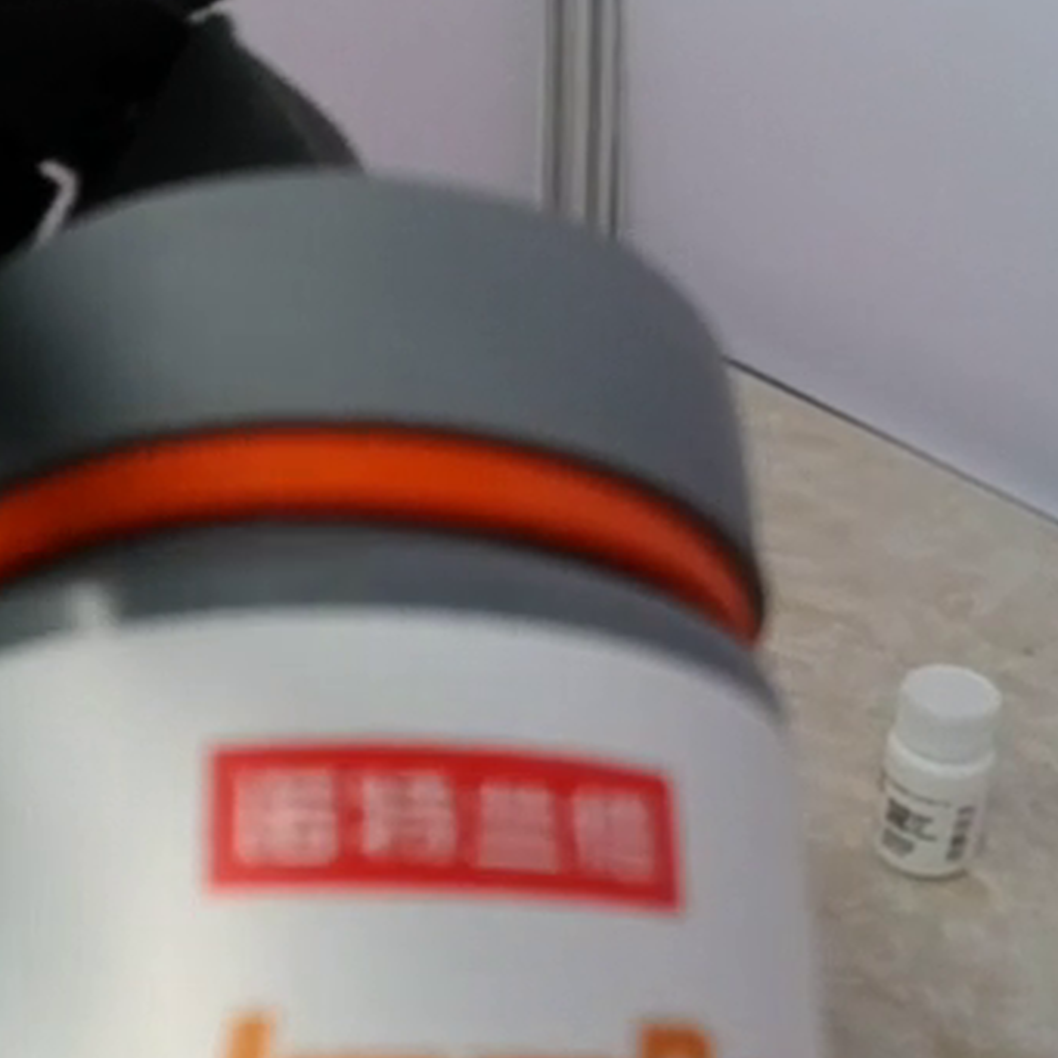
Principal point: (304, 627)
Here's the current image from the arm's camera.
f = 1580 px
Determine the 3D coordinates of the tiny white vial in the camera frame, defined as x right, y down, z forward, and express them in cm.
(18.2, 3.5, 43.7)

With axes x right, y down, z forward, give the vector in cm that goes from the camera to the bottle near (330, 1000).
(0.1, 1.3, 5.6)

